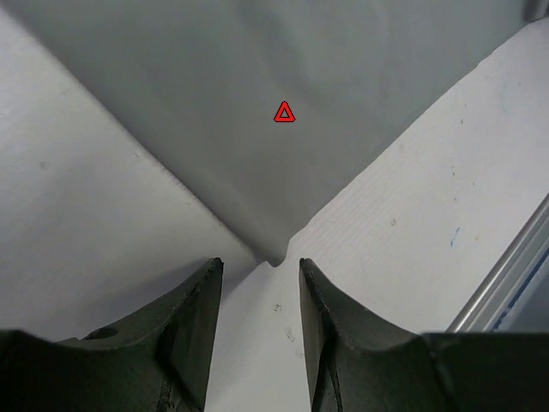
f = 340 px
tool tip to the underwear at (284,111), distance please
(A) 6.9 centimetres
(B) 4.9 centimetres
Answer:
A
